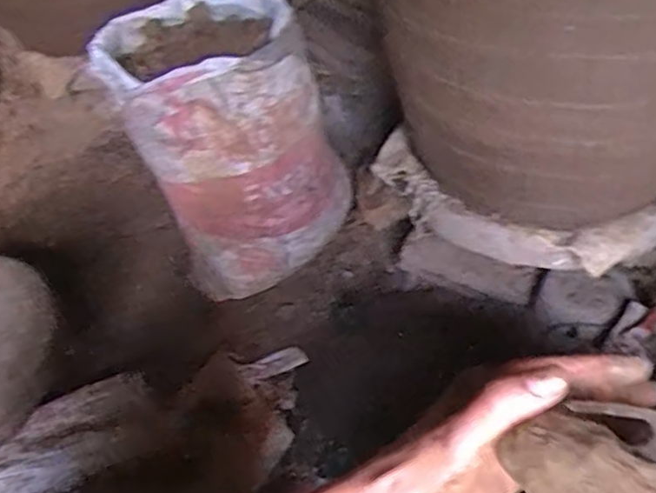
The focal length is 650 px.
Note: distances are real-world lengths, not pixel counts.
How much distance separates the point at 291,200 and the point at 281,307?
19.4 centimetres

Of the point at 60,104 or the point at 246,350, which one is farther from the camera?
the point at 60,104

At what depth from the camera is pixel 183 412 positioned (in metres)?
0.933

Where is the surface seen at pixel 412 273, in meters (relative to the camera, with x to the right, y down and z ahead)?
(0.128, 0.041, 0.980)

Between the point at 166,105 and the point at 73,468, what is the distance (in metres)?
0.481

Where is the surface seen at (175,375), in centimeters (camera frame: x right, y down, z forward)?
(-22.4, 19.0, 97.5)

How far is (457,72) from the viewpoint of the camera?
2.105 ft

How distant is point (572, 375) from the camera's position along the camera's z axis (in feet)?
0.950

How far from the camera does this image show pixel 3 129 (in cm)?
128.3

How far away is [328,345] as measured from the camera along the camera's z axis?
98.7 cm

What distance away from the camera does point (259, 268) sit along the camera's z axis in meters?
1.034

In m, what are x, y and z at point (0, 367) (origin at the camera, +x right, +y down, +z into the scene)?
(-0.387, 0.144, 0.802)

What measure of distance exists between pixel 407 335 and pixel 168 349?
1.229ft

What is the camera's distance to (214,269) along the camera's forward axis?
1.056 m

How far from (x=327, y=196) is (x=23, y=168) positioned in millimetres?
639

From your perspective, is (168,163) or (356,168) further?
(356,168)

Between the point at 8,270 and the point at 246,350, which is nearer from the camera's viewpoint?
the point at 8,270

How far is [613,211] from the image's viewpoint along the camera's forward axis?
0.719 meters

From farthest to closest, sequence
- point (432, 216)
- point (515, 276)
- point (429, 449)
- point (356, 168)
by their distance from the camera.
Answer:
point (356, 168) → point (515, 276) → point (432, 216) → point (429, 449)

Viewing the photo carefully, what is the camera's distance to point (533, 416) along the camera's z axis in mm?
253

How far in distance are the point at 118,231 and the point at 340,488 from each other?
39.93 inches

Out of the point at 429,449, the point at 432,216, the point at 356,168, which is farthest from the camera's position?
the point at 356,168

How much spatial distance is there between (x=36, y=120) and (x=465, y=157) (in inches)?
36.27
